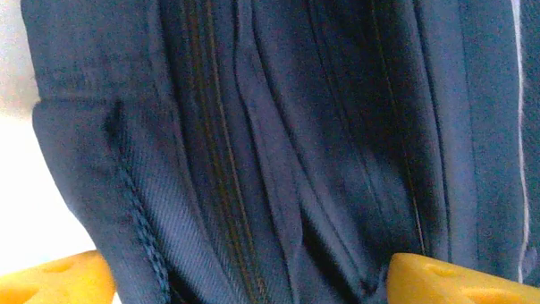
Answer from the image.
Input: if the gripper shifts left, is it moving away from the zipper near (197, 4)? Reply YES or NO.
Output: NO
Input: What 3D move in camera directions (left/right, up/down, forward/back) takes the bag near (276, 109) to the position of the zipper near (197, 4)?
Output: left by 0.019 meters, up by 0.023 meters, back by 0.009 meters
